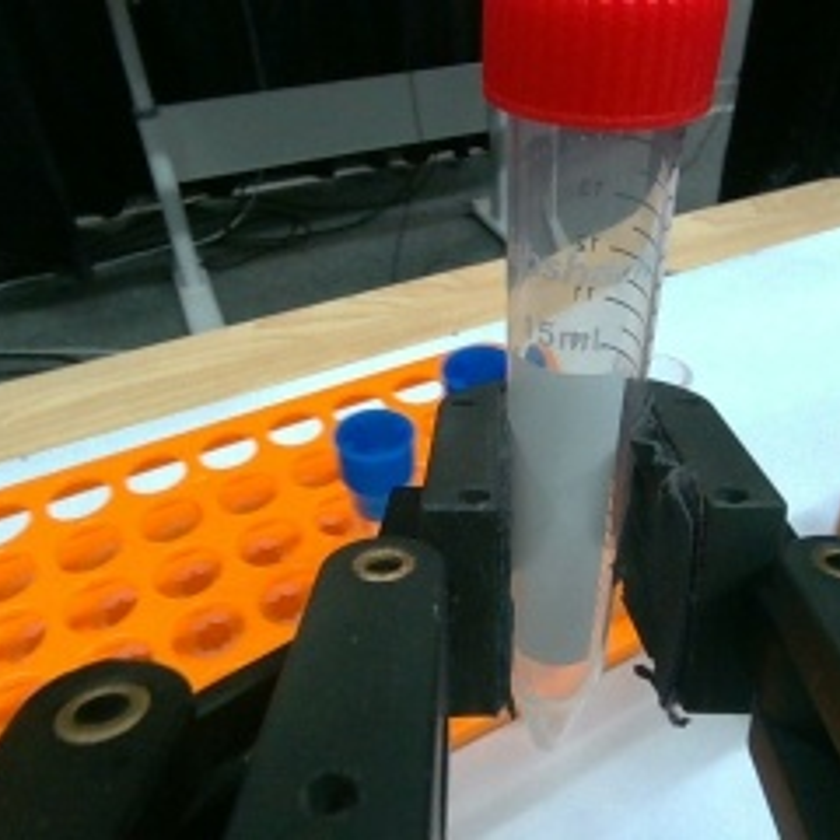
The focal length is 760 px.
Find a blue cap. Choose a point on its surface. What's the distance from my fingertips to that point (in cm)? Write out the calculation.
Where the fingertips would meet: at (561, 472), depth ≈ 11.4 cm
Blue cap: at (376, 432), depth ≈ 15.4 cm
Forward = object depth − fingertip depth = 15.4 − 11.4 = 4.0 cm
Right of the fingertips ≈ -3.4 cm
Down from the fingertips ≈ -0.5 cm
Total distance = √(forward² + right² + down²) = √(4.0² + (-3.4)² + (-0.5)²) = 5.3 cm
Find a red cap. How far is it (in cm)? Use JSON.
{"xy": [603, 64], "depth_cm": 5.3}
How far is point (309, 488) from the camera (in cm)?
23.4
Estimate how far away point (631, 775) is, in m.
0.211
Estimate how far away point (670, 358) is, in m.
0.371
